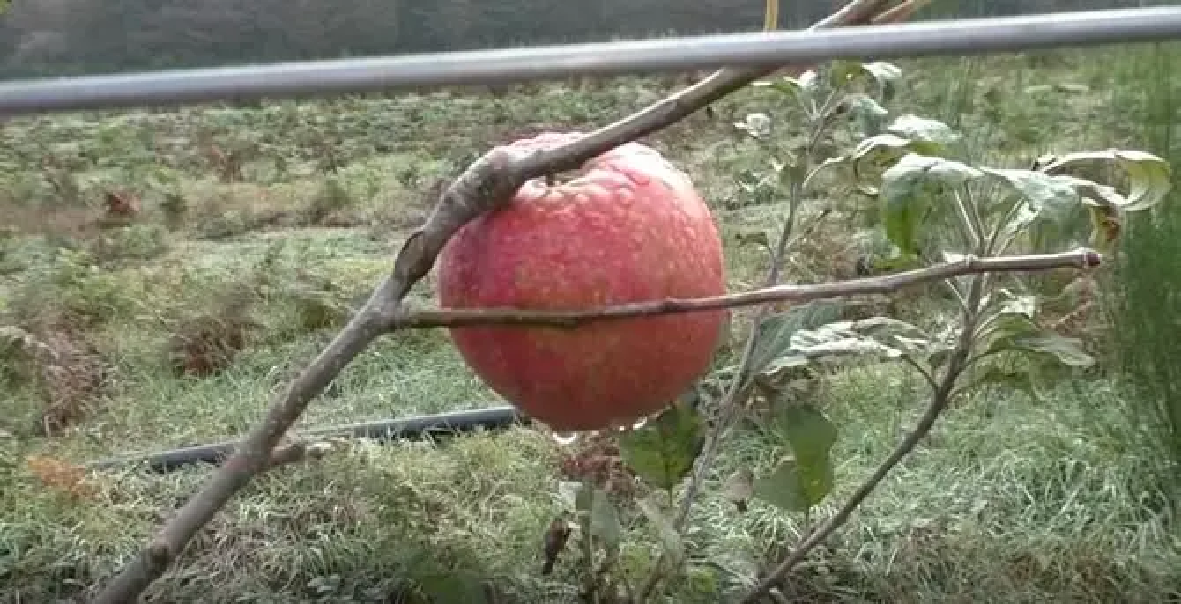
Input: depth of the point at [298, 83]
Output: Looking through the camera, the point at [298, 83] is about 60.7 centimetres away.
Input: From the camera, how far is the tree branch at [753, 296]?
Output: From the lens, the tree branch at [753, 296] is about 69.9 centimetres away.
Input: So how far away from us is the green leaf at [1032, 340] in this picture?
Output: Looking through the camera, the green leaf at [1032, 340] is about 90.1 centimetres away.
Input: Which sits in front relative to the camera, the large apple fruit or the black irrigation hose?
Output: Of the large apple fruit and the black irrigation hose, the lower depth value goes to the large apple fruit.
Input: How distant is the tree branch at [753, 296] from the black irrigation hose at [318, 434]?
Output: The Euclidean distance from the black irrigation hose at [318, 434] to the tree branch at [753, 296] measures 54.6 centimetres.
